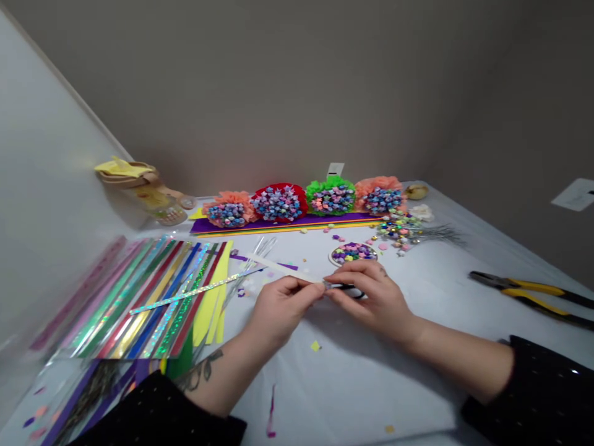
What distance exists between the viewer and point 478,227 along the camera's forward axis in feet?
1.42

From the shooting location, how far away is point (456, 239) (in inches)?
15.78

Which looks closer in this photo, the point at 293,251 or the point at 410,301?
the point at 410,301

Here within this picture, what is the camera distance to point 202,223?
1.531 feet

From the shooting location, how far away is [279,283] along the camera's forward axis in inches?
9.65

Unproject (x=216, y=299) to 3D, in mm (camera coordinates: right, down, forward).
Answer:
(-133, 168, 321)

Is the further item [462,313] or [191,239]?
[191,239]

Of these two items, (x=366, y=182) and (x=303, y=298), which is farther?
(x=366, y=182)

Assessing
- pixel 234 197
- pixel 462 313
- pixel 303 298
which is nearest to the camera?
pixel 303 298

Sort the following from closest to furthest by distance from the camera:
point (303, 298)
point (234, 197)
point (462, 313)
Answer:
point (303, 298), point (462, 313), point (234, 197)

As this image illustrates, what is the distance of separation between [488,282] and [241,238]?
18.24 inches

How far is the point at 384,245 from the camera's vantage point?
1.306 feet

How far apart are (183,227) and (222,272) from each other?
0.19 meters

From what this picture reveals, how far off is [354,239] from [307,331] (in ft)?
0.77

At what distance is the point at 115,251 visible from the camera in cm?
38.7

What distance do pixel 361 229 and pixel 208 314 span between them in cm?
35.4

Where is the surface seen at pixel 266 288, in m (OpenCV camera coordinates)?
(-0.038, 0.111, 0.245)

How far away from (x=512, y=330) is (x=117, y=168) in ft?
2.34

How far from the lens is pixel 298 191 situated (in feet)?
1.41

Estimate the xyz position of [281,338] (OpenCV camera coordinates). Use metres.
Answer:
(-0.017, 0.169, 0.214)

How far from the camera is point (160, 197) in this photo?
43.0cm

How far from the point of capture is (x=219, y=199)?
416 millimetres

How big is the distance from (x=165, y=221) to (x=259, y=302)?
37.1 cm
